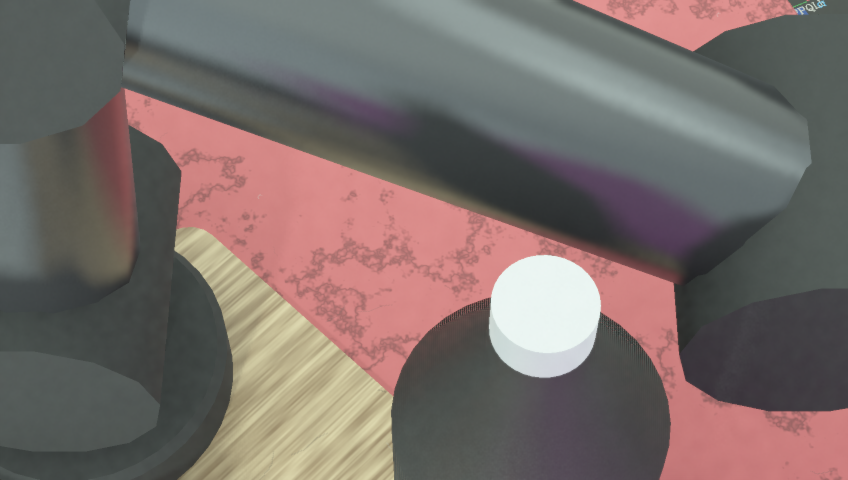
<question>So how far is the surface at (578,97) from the surface at (397,170) (inches)?</question>
<answer>Around 2.4 inches.</answer>
<question>Between the surface at (338,95) and the surface at (181,245), how far is it (inches)?</question>
<answer>Around 13.3 inches.</answer>
<question>Does the surface at (397,170) lie beyond 11 inches of the camera?</question>
<answer>Yes.</answer>
<question>Of the two, the surface at (364,179) and the surface at (338,95), which is closest to the camera?</question>
<answer>The surface at (338,95).</answer>
